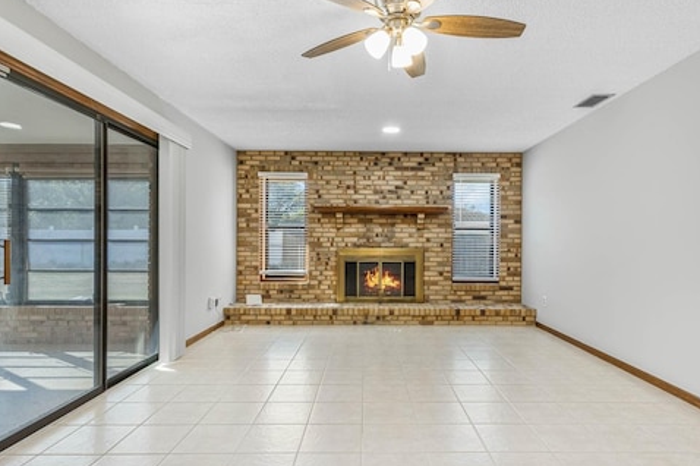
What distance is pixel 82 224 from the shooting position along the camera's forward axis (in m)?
3.18

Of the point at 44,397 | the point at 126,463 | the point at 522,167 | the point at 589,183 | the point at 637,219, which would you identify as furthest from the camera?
the point at 522,167

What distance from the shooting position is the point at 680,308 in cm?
309

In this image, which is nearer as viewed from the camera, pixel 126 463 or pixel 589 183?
pixel 126 463

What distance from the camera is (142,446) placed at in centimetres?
251

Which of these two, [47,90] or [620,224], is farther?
[620,224]

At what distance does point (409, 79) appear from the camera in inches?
142

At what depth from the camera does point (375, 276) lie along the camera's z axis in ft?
21.2

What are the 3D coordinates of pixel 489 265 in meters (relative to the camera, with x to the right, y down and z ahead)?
(2.10, 0.50, 6.46)

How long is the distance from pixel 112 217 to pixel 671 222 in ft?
14.1

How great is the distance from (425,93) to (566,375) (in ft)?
8.99

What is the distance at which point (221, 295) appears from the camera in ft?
19.4

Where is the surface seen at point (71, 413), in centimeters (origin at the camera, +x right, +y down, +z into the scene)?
(-182, 119, 297)

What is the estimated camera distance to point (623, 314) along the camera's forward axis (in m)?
3.82

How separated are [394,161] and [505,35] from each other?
13.7ft

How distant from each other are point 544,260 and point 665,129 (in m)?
2.59

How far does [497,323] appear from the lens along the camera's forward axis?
19.5 ft

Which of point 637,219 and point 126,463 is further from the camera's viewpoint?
point 637,219

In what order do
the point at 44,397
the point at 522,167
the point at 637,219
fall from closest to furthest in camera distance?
the point at 44,397
the point at 637,219
the point at 522,167

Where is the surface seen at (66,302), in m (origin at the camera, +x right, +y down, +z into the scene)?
(-1.87, 0.47, 3.02)

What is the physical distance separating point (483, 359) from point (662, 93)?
107 inches

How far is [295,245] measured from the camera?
21.4 ft

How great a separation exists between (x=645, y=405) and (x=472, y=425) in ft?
4.40
